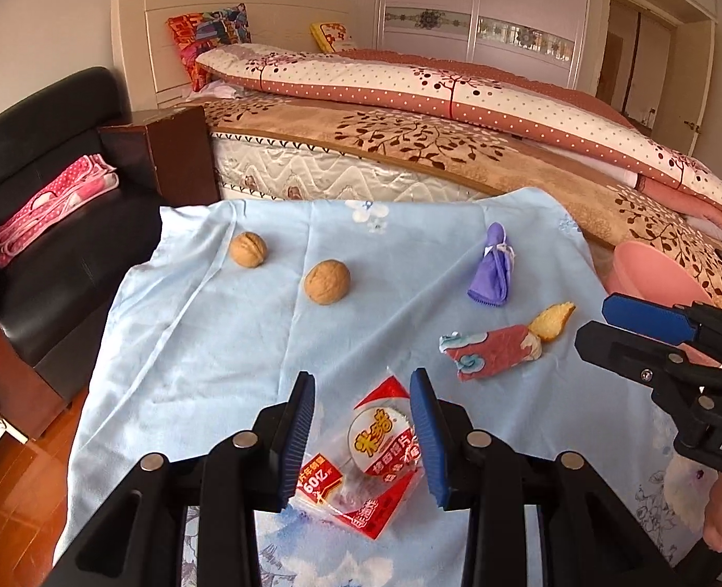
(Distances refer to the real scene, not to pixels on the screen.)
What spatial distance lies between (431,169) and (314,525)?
55.4 centimetres

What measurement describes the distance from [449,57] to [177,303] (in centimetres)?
284.1

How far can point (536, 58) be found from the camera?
5.615 feet

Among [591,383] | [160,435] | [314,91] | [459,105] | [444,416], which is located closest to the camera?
[444,416]

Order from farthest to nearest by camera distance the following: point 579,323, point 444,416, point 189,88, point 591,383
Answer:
point 189,88 > point 579,323 > point 591,383 > point 444,416

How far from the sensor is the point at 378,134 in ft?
1.964

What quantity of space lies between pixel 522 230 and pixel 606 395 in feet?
0.744

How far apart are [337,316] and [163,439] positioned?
16.3 centimetres

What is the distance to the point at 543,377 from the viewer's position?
0.215 metres

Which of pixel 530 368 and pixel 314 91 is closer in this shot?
pixel 530 368

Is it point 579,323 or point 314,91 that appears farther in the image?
point 314,91

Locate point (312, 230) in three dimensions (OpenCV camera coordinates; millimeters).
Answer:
(-52, -67, 337)

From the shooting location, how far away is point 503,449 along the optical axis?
7.2cm

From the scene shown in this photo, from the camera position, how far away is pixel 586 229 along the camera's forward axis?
44.7cm

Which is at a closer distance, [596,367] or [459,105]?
[596,367]

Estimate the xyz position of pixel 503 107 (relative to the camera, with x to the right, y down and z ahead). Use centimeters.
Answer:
(32.9, -43.2, 59.9)

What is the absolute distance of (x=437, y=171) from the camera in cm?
53.7

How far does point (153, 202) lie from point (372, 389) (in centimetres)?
77.2

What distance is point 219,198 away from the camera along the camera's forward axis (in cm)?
86.9

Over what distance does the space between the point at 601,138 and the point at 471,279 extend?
593 millimetres

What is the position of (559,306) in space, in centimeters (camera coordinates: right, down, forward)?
(18.0, 1.2, 25.2)

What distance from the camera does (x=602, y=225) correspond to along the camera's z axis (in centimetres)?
43.4

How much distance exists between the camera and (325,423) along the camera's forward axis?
18.6cm
